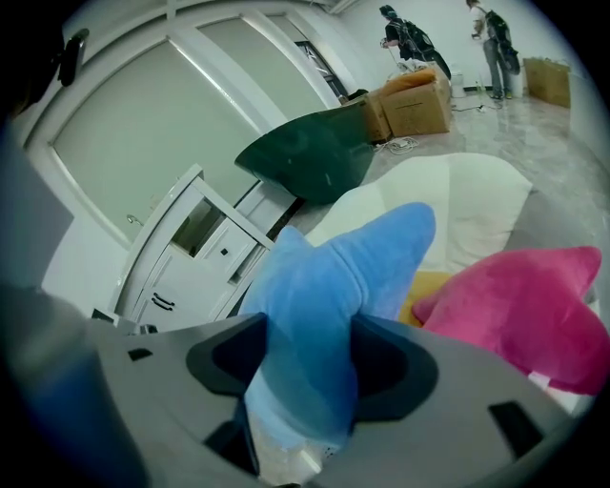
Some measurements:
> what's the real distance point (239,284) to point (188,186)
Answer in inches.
23 in.
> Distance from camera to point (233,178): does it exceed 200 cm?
No.
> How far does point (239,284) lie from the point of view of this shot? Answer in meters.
0.80 m.
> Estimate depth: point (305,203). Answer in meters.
1.41 m.
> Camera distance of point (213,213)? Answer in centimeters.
95 cm.
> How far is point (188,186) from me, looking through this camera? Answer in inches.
21 in.
